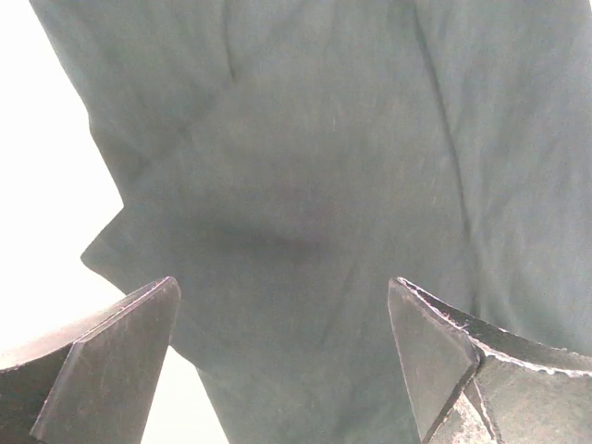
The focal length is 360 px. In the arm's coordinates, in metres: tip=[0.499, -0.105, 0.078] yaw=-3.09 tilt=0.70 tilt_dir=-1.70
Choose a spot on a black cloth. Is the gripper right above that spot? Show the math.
Black cloth: at (305, 153)
Going straight down, the gripper lands at: (271, 252)
Error right in the image ~ 0.020 m
Error up in the image ~ 0.055 m
Image right, in the arm's axes = (cos(yaw), sin(yaw)) = (cos(-3.09), sin(-3.09)) = (-0.999, -0.052)
Image up, in the arm's axes = (-sin(yaw), cos(yaw)) = (0.052, -0.999)
Move = error right * image right + error up * image up = 0.020 * (-0.999, -0.052) + 0.055 * (0.052, -0.999) = (-0.017, -0.056) m
New position = tip + move = (0.499, -0.105) + (-0.017, -0.056) = (0.482, -0.161) m
Distance to move = sqrt((-0.017)**2 + (-0.056)**2) = 0.059 m
Lined up (within 0.02 m)? 0.059 >= 0.02, so no
